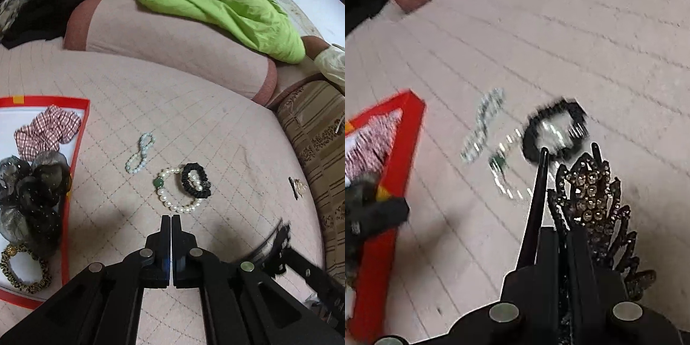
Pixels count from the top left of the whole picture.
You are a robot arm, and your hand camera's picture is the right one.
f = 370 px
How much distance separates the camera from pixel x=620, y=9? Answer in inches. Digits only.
11.7
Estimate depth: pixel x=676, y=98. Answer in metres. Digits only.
0.228
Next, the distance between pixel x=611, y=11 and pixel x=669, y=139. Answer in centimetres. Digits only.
15.3
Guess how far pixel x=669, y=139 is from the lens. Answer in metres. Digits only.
0.218
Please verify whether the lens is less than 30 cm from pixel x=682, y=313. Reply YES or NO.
YES
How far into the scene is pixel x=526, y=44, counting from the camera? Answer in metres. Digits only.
0.352
